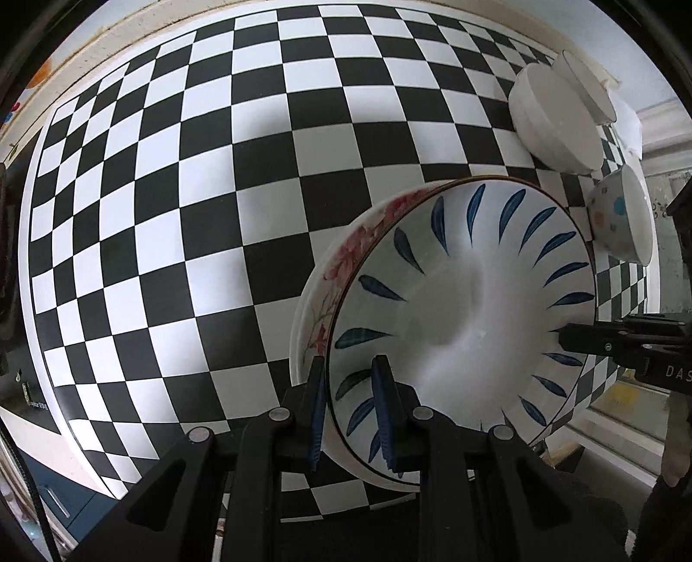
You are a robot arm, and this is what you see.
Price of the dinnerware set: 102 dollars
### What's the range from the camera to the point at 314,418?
That's 3.0 inches.

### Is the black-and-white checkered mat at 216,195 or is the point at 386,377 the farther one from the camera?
The more distant is the black-and-white checkered mat at 216,195.

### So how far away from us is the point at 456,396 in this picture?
Estimated at 5.7 inches.

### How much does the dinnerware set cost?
102 dollars

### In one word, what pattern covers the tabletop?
Checkered

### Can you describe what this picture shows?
A black gripper is at a pair of stacked decorated plates on a black-and-white checkered table, with some bowls or cups off to the right.

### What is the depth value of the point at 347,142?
Roughly 6.1 inches from the viewpoint.

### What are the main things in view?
Plates, bowls, a table, gripper jaws

